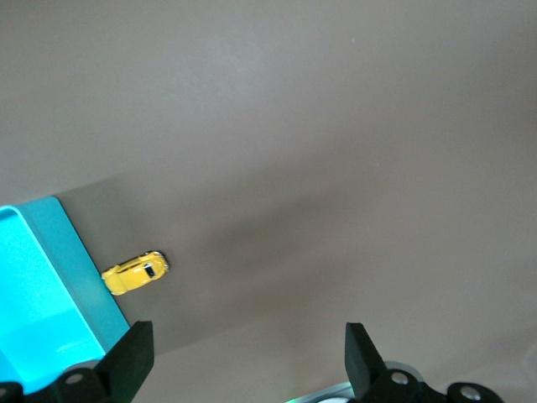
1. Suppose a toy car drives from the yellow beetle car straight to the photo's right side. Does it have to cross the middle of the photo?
Yes
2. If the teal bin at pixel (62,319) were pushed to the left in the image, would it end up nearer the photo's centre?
No
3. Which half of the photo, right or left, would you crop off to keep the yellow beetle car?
Right
